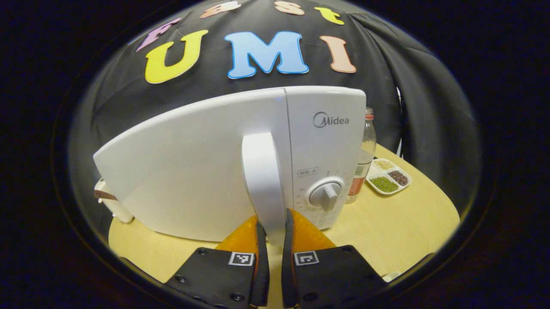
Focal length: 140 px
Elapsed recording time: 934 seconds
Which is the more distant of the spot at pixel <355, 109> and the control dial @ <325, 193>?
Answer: the control dial @ <325, 193>
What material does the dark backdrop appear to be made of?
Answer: Black fabric
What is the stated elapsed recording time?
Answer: 934 seconds
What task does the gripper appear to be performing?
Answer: Opening or closing an appliance door
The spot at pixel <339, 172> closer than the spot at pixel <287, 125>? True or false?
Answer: false
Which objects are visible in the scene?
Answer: Microwave, bottle, divided tray, colourful letters, table, gripper
